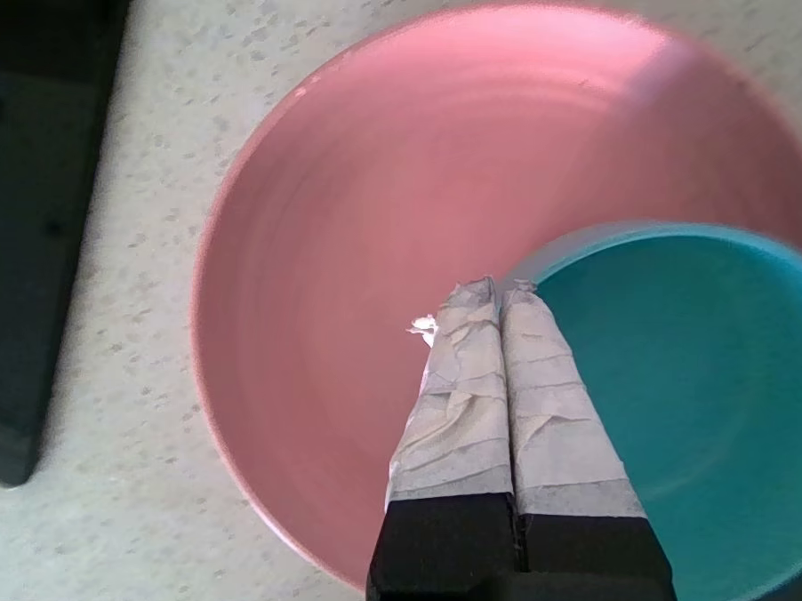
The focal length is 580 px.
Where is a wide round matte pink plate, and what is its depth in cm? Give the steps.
Pixel: (516, 123)
Edges: (208, 414), (730, 72)
Span in pixels = sqrt((730 - 208)^2 + (414 - 72)^2) = 624 px
True span: about 18.7 cm
Distance from the camera = focal length * true span / span in pixels = 580 * 18.7 / 624 = 17.4 cm
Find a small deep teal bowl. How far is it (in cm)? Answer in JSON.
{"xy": [717, 334], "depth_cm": 19.3}
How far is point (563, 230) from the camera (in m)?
0.19
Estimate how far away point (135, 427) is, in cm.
23.0
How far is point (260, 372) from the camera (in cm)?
19.5
